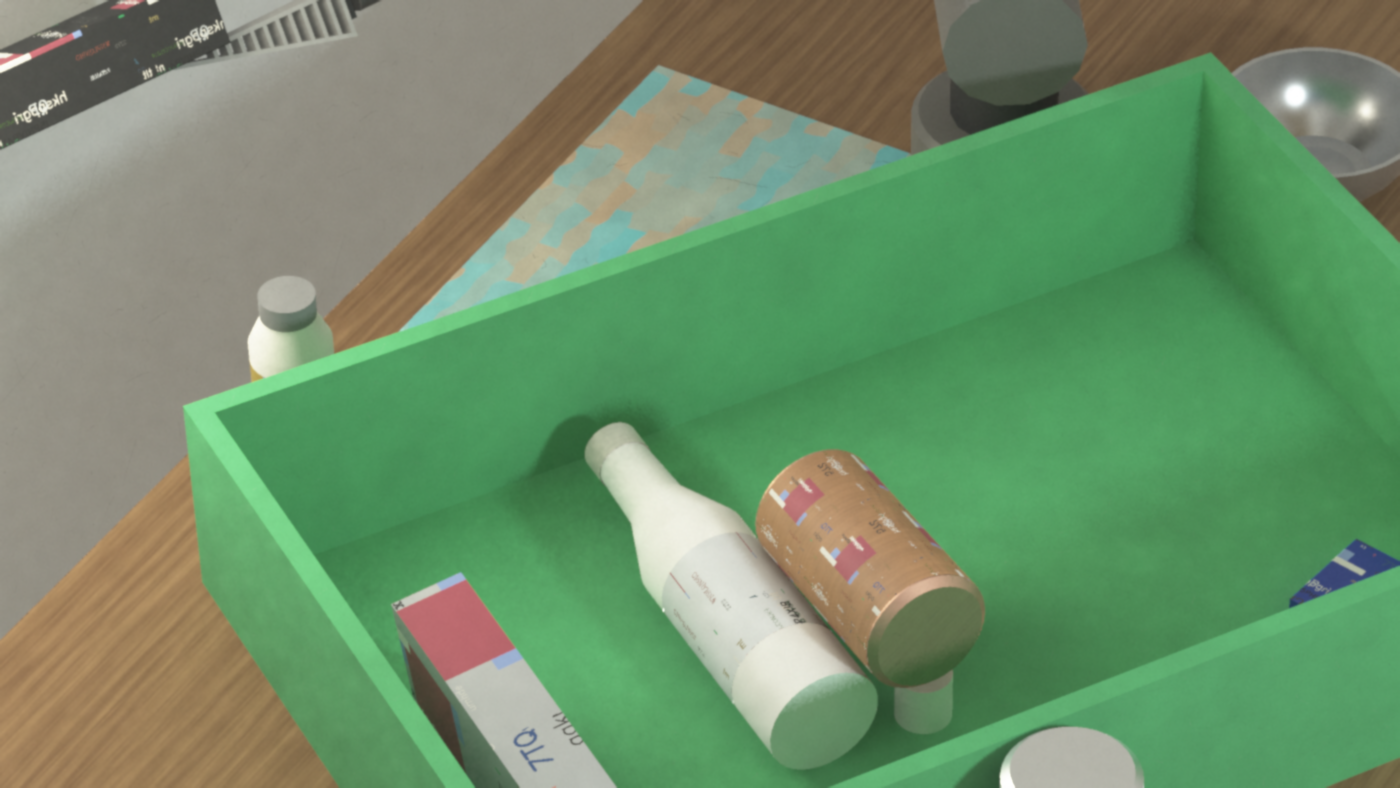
Camera-to-spot at <1337, 291> range?
2.79 m
Estimate how far from the lens the can seen at <870, 568> is.
2.58 m
camera to the bottle seen at <737, 609> distance pls
2.63 m
Camera-to-spot at <1244, 761> range?
2.57 m
Looking at this photo, what's the depth of the spot at <959, 439>?
2.81 m
Please report the distance between the lens and the spot at <329, 633>.
2.55 m
depth from camera for the spot at <460, 747>
2.58 m
